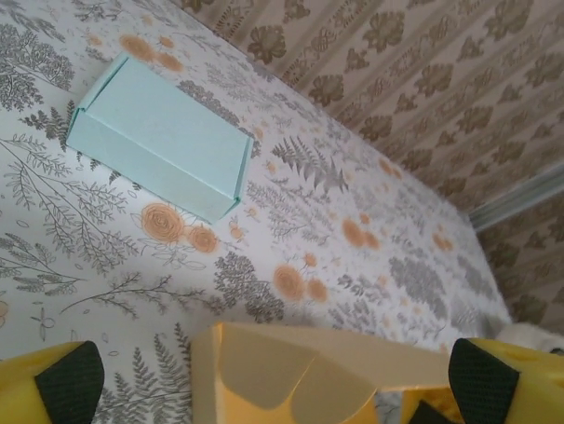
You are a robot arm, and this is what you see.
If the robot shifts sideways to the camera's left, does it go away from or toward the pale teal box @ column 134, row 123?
toward
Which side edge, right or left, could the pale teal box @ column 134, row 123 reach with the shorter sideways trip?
left
